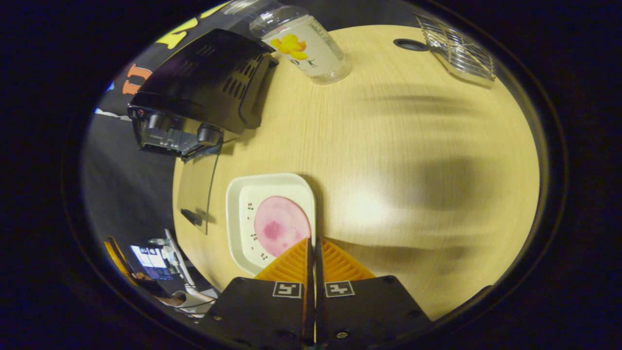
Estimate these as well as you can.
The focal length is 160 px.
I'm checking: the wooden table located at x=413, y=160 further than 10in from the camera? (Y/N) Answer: N
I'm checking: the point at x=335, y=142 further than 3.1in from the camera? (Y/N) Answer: Y
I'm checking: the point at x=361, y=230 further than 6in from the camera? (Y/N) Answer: N
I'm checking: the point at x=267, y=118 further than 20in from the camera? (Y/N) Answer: N
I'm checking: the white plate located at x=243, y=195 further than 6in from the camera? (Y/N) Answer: Y
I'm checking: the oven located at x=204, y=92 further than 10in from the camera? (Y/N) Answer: N
